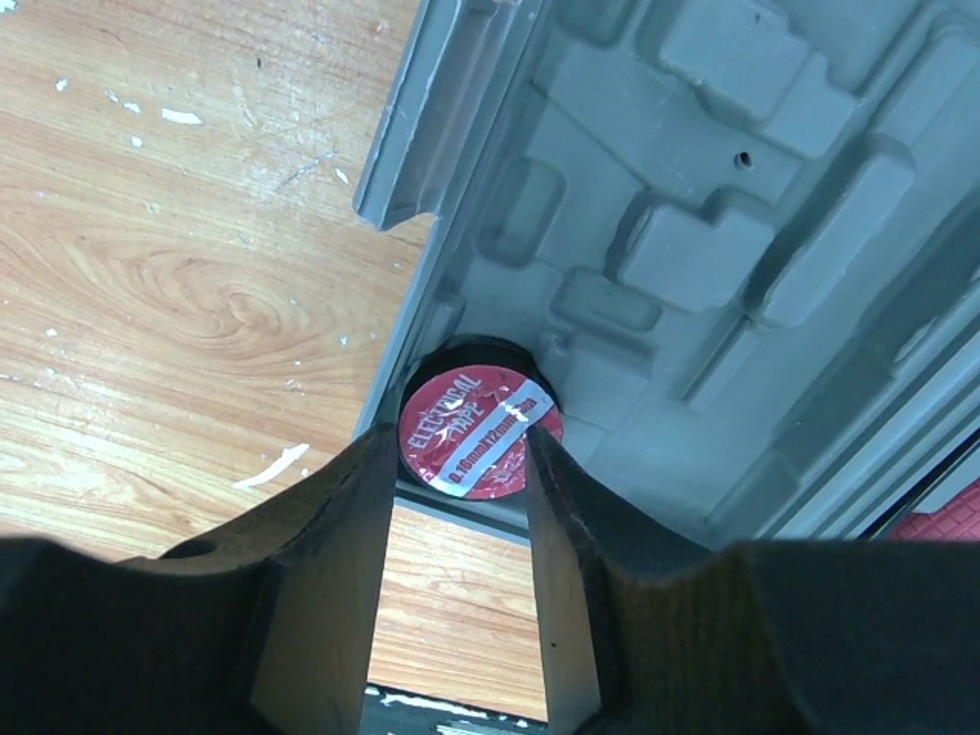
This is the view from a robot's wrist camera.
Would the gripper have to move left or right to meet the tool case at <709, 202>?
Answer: Right.
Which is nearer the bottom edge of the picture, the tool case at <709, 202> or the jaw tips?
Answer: The jaw tips.
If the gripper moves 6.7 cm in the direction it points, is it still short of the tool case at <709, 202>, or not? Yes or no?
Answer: No.
